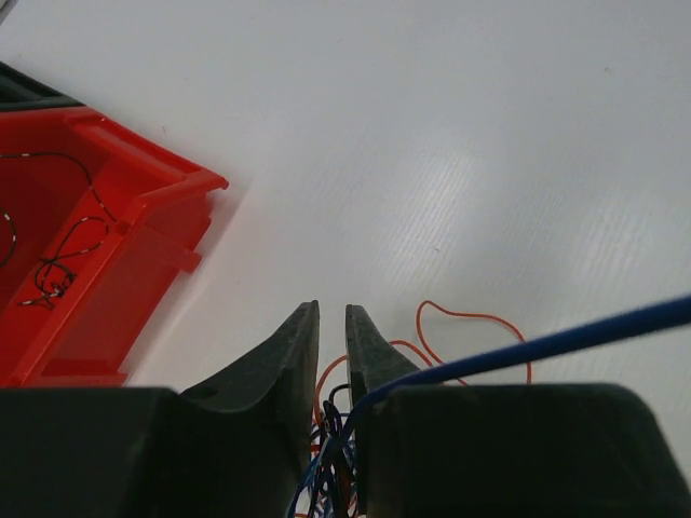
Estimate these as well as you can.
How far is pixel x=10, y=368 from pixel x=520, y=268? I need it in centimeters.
about 33.0 centimeters

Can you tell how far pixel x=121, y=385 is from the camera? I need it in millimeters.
about 271 millimeters

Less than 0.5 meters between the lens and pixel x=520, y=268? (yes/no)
yes

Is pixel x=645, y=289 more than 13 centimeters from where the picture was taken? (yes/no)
yes

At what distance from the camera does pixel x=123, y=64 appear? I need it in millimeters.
about 329 millimeters

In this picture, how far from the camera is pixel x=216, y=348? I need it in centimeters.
about 26.9 centimeters

